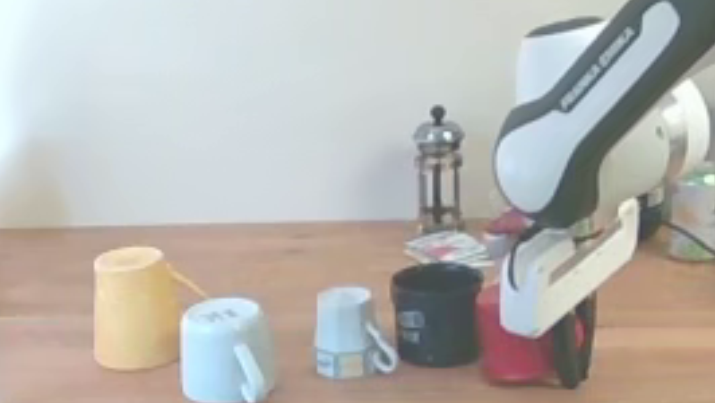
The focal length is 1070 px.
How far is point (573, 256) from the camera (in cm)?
97.3
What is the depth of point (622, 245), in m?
1.04
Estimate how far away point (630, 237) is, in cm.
104.4
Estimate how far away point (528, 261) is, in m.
0.92
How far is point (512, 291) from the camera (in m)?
0.94
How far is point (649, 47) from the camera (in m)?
0.69
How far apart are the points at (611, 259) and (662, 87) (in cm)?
33.9
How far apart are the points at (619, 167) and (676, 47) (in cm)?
13.5
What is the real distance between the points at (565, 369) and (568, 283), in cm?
11.0
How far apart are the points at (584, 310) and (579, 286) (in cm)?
4.3
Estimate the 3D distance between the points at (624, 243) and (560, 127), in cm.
30.2
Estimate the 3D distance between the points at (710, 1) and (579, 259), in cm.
35.4
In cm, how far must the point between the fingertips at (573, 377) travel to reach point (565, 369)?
2.2
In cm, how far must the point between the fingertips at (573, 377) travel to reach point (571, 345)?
5.4
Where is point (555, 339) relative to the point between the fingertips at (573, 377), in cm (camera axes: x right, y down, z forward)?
-2.6, -3.7, -3.2
